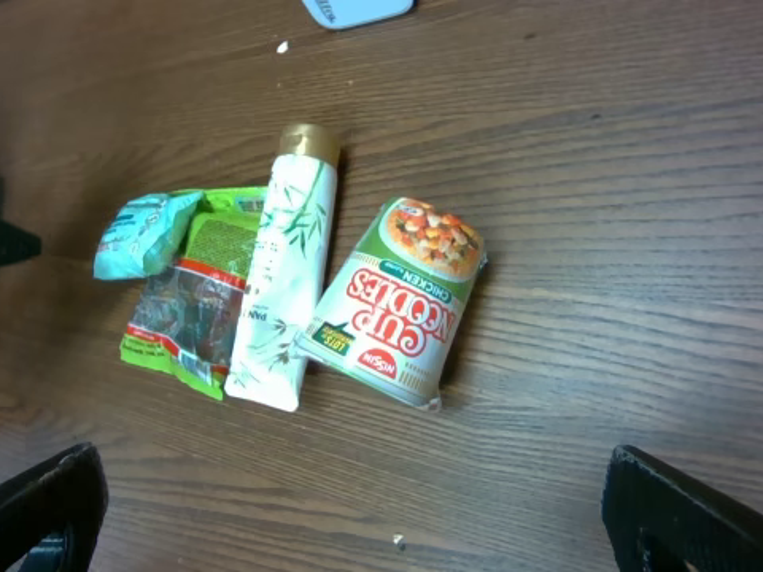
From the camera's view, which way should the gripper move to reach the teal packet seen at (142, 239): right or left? Left
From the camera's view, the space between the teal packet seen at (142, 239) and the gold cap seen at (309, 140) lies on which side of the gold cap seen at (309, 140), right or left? Left
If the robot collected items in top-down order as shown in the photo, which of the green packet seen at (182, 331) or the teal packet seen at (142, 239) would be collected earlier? The teal packet
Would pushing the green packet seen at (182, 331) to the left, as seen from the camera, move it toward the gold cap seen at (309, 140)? No
